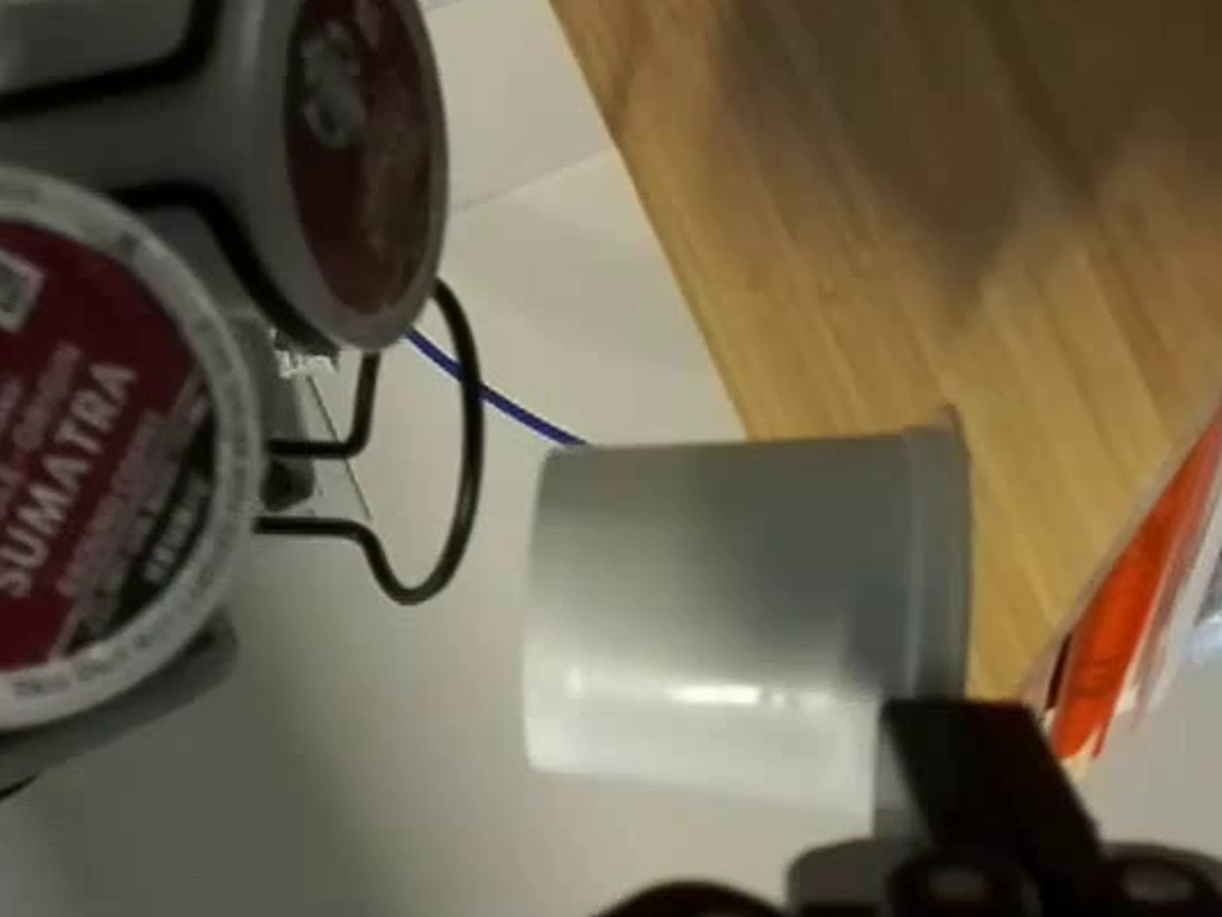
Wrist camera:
1. For the pod, is its width over 2 cm? (Y/N)
Y
2. What's the range from the camera to the pod (centimetres)? Number only.
17.8
3. How far do you reckon the pod at (716, 613) is from the wooden stand at (911, 331) (centimetres)? Number only.
12.9
4. Camera-to-wooden stand range (centimetres)? Number only.
29.1
